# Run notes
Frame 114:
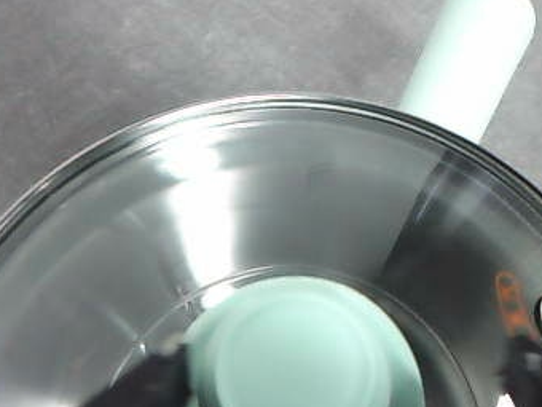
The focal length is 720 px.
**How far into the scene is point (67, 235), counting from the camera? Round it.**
~0.17m

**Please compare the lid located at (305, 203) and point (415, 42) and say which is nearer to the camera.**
the lid located at (305, 203)

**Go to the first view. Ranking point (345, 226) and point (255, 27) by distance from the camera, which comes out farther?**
point (255, 27)

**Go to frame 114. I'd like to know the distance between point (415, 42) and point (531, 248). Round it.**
~0.23m

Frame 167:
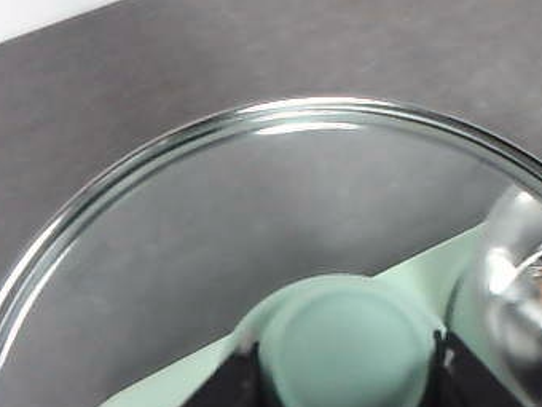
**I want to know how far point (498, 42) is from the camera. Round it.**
~0.55m

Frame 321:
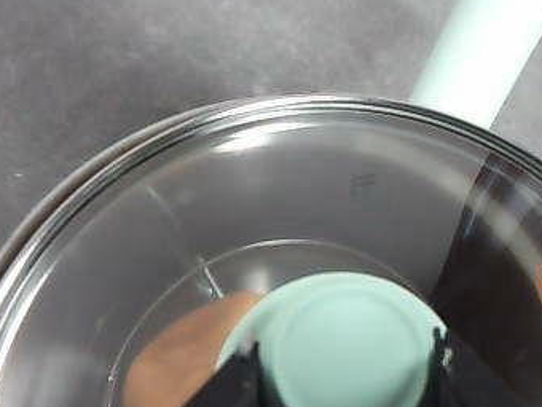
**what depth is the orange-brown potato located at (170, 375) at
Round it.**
~0.18m

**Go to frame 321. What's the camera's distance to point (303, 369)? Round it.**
~0.11m

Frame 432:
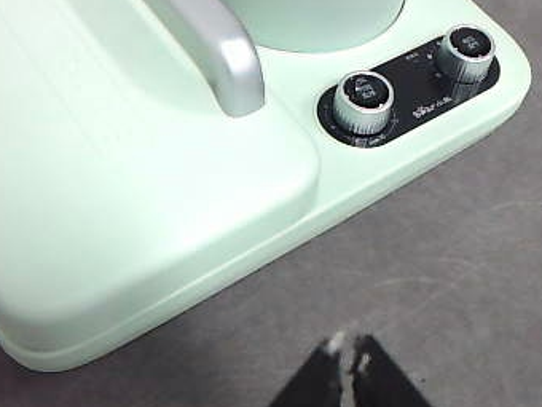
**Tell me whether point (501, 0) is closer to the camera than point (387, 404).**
no

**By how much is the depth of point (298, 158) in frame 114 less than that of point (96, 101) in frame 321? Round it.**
0.18m

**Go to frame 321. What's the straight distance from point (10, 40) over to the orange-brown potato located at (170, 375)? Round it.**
~0.25m

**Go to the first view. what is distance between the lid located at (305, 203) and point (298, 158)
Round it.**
~0.01m

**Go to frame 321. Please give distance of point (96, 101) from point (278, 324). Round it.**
~0.26m

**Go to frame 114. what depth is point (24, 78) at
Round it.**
~0.36m

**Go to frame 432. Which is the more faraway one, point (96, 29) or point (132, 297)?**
point (96, 29)

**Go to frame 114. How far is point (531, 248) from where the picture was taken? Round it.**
~0.16m

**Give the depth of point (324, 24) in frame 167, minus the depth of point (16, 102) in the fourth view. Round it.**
0.20m

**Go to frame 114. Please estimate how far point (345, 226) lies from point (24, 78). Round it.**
~0.24m

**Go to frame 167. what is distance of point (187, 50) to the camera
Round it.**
~0.56m

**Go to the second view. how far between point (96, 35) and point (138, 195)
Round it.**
~0.43m

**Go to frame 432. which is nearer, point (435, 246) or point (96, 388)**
point (96, 388)

